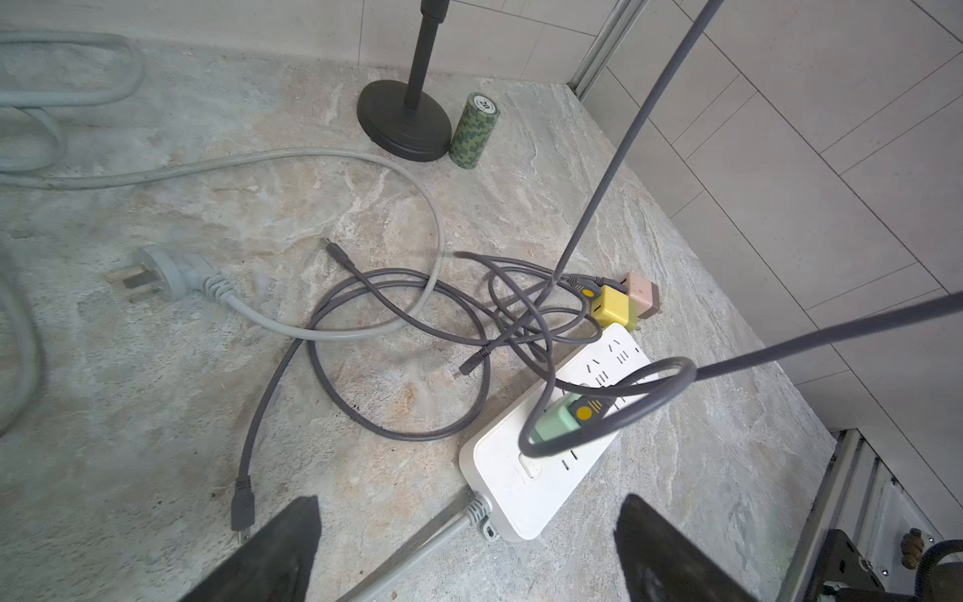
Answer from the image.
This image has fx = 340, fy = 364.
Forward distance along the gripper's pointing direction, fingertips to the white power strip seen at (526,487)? About 0.098 meters.
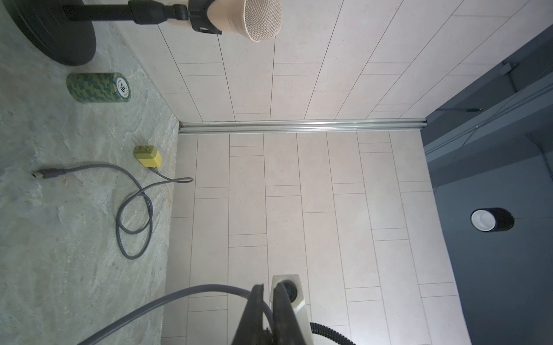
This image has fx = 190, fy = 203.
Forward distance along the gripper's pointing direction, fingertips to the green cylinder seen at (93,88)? About 0.240 meters.
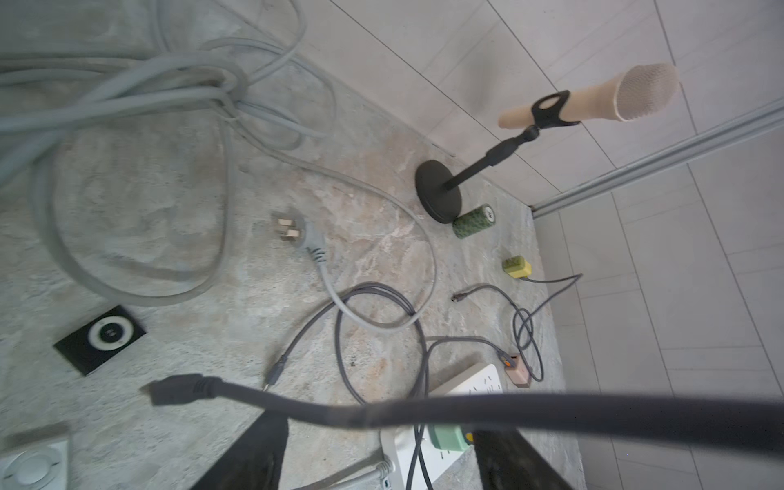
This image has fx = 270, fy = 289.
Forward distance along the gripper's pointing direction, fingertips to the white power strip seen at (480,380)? About 0.218 meters.
